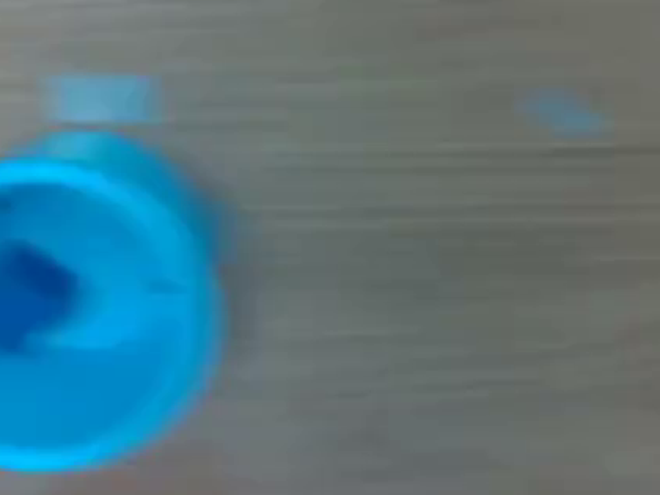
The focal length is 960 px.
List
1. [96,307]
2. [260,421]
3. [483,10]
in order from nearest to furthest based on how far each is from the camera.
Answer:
1. [483,10]
2. [96,307]
3. [260,421]

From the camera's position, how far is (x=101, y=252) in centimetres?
34.1

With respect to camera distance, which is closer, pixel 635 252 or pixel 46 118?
pixel 46 118

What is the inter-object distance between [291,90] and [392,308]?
93 millimetres

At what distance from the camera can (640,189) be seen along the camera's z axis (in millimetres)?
351

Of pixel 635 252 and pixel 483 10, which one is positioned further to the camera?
pixel 635 252

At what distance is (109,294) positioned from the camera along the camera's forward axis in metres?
0.347

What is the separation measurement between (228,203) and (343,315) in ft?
0.204

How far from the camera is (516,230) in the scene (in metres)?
0.354

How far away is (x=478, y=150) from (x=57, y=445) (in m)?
0.173

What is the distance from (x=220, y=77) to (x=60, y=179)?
0.084m

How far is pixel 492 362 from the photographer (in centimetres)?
37.6

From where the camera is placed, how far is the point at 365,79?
32.8 centimetres

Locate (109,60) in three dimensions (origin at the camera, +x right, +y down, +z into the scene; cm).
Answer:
(-7.4, -6.3, 32.0)

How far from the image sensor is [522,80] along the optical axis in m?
0.332

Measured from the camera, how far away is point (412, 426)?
15.15 inches

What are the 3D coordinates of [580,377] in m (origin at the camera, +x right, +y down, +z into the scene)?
(0.097, 0.050, 0.381)

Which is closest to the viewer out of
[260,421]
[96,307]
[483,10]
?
[483,10]

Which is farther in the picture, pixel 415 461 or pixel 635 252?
pixel 415 461

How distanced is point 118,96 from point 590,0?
6.35 inches

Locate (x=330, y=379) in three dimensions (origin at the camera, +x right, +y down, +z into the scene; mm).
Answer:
(0, 51, 374)

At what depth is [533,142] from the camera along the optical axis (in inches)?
13.43

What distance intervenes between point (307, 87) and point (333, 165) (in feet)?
0.099
